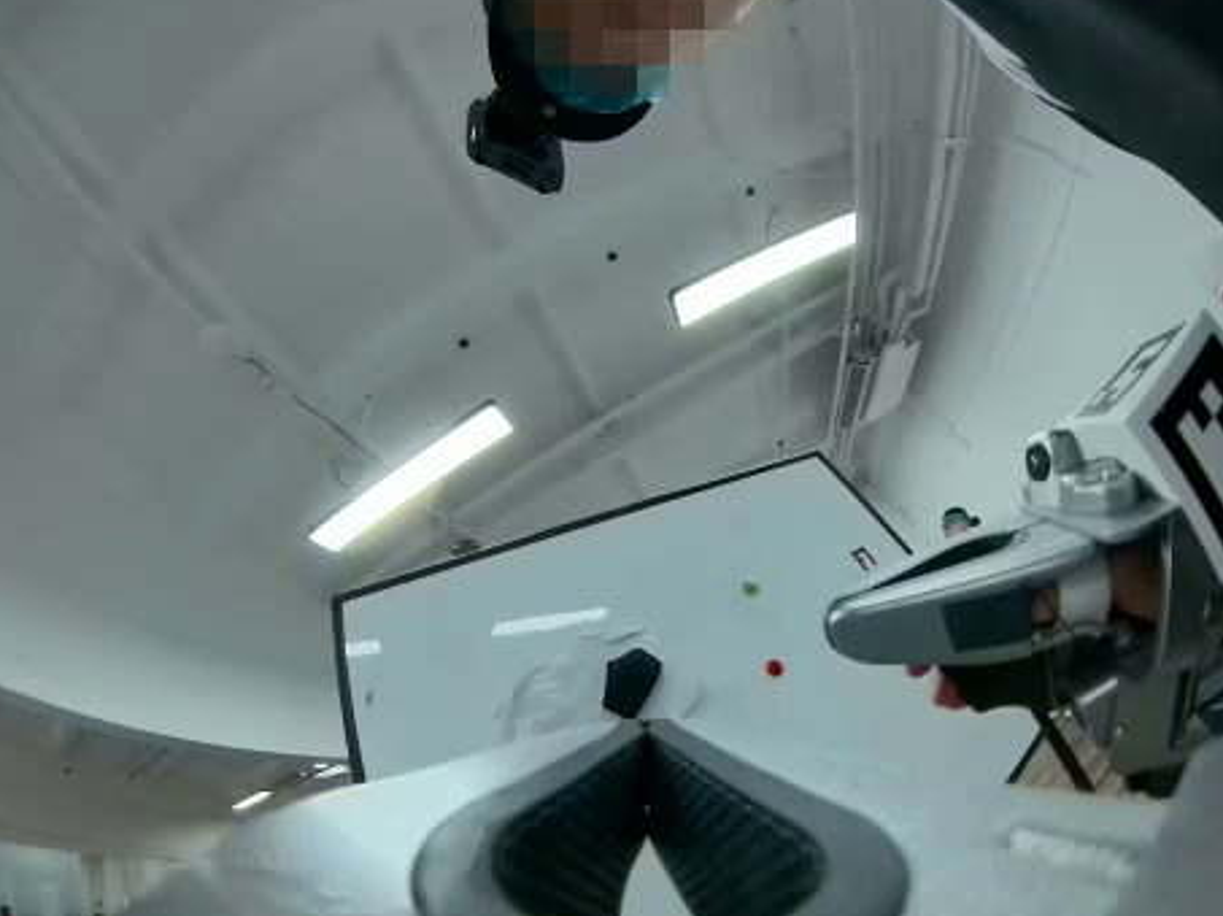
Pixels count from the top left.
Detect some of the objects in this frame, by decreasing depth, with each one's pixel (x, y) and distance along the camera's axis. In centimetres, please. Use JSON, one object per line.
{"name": "ceiling light", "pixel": [697, 301], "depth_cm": 196.5}
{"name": "ceiling light", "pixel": [487, 425], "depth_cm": 193.5}

